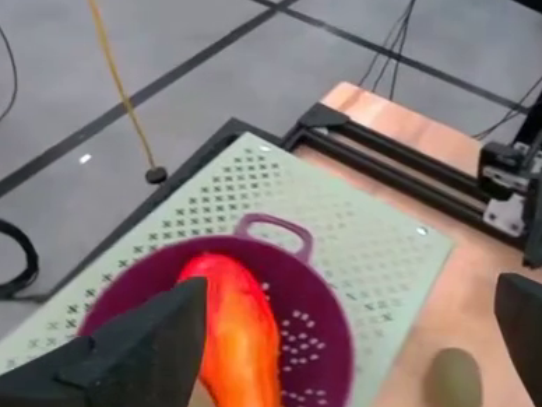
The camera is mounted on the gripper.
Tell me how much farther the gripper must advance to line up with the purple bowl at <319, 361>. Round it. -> 5 in.
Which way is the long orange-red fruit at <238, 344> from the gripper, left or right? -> Left.
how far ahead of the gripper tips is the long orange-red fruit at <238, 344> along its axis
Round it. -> 4 in.
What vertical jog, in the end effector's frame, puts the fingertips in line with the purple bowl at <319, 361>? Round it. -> 5 in down.
